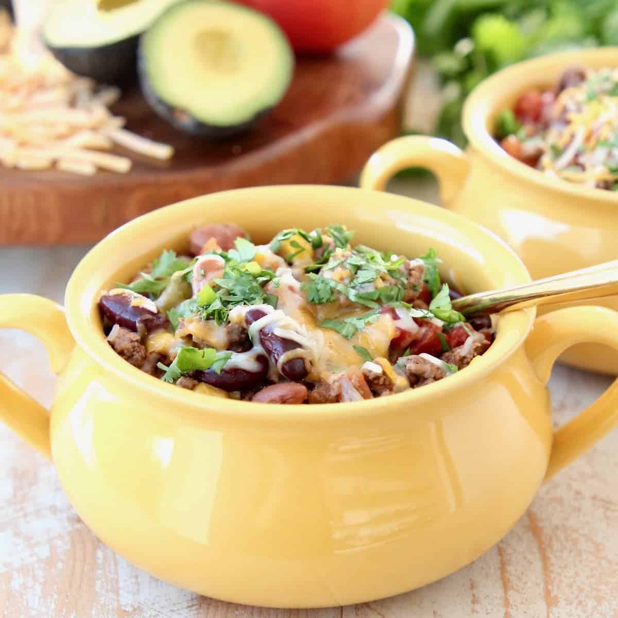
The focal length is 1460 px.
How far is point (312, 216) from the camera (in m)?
0.43
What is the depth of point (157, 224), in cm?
41.8
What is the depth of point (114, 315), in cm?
38.5
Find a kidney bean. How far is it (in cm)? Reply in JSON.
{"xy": [234, 377], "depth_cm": 36.8}
